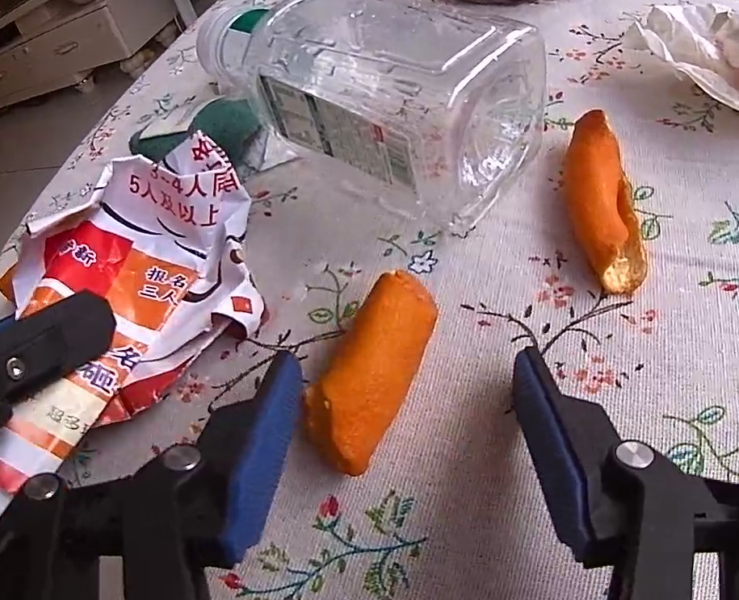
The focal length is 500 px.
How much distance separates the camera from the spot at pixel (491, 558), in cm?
10.0 cm
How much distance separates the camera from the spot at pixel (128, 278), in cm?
14.4 cm
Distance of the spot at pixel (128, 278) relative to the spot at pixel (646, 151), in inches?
7.2 in
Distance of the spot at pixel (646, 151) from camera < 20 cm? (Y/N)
Y
